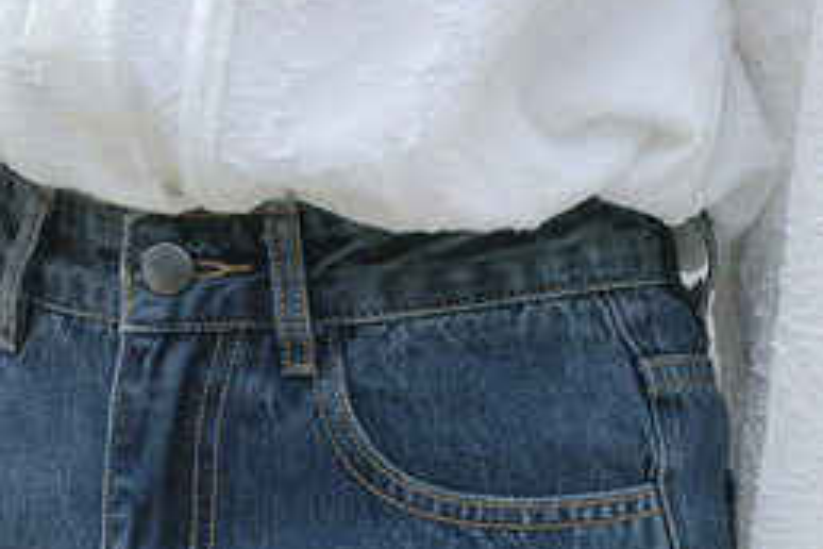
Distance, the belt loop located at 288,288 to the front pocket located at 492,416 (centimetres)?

7.9 cm.

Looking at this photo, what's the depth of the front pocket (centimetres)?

88.6 cm.

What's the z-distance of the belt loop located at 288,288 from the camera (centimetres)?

88.7 cm.

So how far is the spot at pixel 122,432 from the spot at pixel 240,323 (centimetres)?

5.3 cm.

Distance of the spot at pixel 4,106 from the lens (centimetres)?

87.9 cm.

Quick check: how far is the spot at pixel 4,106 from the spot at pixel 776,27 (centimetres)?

26.6 cm.

